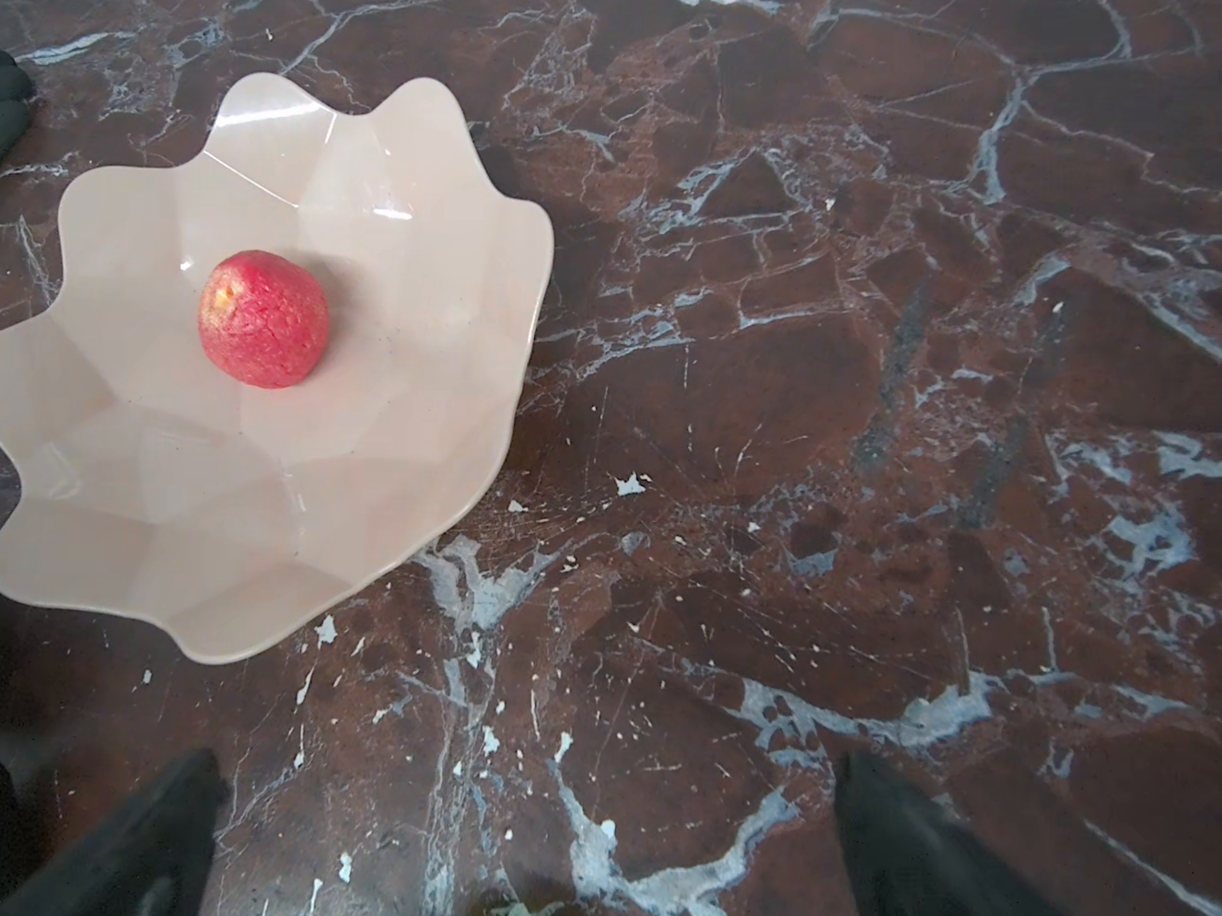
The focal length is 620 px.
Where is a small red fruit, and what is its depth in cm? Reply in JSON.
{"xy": [261, 319], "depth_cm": 27.0}
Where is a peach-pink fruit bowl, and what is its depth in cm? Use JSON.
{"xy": [271, 490], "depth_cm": 28.5}
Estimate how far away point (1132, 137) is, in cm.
28.9
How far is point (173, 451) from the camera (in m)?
0.293
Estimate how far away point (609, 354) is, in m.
0.294
